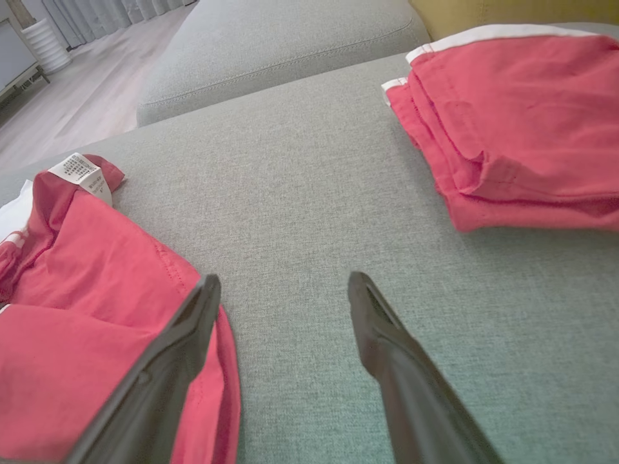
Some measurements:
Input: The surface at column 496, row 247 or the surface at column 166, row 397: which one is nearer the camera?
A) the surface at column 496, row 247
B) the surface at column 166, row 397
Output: B
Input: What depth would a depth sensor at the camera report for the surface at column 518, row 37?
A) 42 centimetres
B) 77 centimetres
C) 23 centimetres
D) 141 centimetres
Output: C
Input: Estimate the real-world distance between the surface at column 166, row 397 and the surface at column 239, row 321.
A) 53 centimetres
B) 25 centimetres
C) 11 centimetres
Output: C
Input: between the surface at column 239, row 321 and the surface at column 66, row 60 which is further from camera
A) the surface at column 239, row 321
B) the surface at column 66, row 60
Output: B
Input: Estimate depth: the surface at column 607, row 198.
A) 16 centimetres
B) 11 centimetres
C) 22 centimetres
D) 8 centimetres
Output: A
